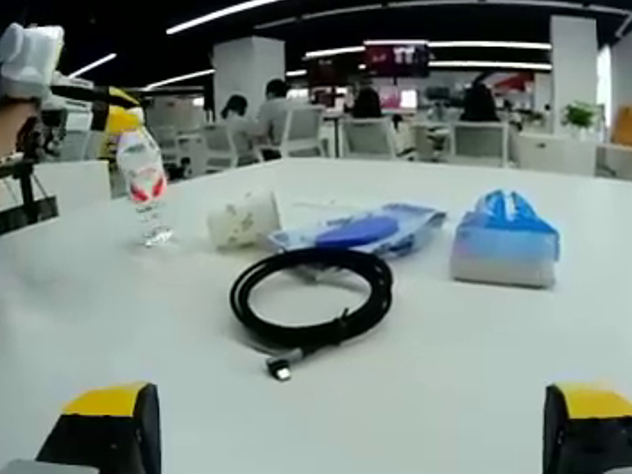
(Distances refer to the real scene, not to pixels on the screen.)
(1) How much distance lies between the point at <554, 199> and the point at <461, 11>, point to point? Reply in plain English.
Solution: It comes to 5002 mm.
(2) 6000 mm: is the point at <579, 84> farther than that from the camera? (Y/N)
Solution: N
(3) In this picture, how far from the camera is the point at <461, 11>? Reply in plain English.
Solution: Maybe 4294 mm.
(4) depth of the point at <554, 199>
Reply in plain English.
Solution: 637 mm.
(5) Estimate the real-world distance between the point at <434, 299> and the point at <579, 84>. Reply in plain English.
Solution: Roughly 4869 mm in a straight line.
